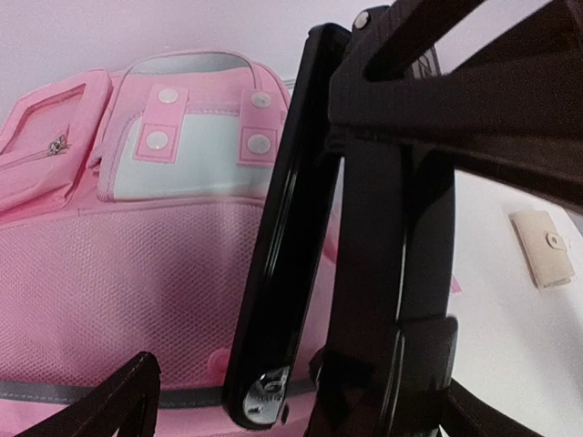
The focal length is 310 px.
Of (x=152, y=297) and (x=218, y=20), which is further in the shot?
(x=218, y=20)

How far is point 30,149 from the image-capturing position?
161 mm

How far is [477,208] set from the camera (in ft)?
1.154

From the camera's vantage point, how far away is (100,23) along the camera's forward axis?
0.308 meters

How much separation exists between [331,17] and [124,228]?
0.466 m

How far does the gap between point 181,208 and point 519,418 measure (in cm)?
36.8

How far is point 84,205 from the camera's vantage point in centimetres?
14.3

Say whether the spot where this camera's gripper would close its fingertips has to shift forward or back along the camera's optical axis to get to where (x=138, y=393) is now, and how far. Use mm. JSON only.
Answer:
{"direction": "back", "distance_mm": 19}

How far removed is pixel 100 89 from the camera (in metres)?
0.204

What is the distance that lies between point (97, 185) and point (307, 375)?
0.471 ft

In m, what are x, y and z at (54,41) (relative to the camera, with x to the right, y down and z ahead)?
(-0.309, -0.231, 0.293)

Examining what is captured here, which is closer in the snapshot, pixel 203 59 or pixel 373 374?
pixel 373 374

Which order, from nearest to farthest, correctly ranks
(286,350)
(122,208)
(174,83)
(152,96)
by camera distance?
1. (286,350)
2. (122,208)
3. (152,96)
4. (174,83)

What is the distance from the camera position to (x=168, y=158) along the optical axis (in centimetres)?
16.1

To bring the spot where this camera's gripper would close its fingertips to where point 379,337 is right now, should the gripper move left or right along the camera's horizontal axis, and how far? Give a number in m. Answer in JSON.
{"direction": "right", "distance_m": 0.020}

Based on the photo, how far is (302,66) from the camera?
0.093m

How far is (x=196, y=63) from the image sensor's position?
0.239 meters

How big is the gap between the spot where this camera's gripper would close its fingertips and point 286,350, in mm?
7

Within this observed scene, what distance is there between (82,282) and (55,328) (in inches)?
0.99

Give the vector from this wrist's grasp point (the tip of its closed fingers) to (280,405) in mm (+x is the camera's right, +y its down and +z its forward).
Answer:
(-2, 17, 3)

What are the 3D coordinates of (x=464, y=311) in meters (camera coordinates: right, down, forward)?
(0.188, 0.103, 0.275)

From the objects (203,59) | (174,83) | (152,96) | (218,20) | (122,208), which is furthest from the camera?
(218,20)

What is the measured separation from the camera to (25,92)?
1.060ft

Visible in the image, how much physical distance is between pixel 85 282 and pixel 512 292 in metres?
0.398

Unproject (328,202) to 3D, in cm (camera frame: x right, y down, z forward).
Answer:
(1.4, -0.3, 9.6)

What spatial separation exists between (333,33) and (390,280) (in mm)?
77
